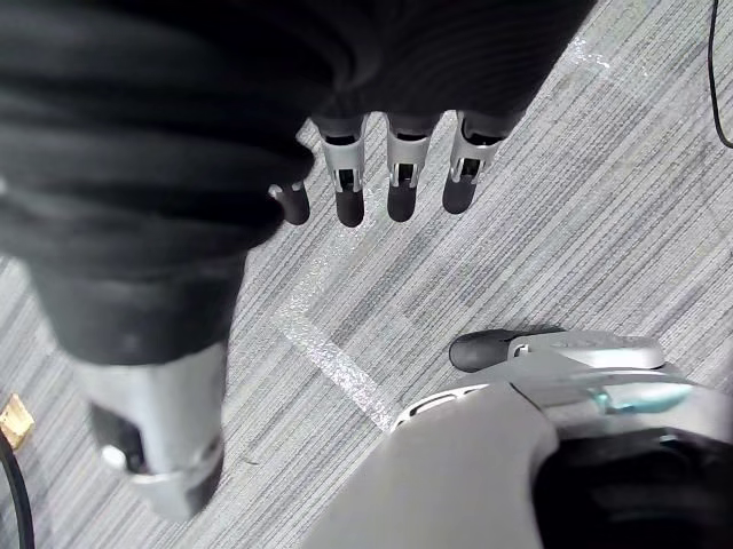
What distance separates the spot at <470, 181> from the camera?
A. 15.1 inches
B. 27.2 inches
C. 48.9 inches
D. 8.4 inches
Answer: D. 8.4 inches
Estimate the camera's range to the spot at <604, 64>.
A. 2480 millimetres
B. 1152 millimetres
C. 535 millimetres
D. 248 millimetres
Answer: C. 535 millimetres
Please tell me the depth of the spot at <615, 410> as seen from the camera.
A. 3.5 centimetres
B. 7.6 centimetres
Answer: B. 7.6 centimetres
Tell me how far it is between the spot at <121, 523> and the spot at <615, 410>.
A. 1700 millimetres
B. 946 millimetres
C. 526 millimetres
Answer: B. 946 millimetres
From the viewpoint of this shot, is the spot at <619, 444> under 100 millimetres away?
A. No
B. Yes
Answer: B. Yes
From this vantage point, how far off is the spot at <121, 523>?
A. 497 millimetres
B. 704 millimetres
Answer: B. 704 millimetres
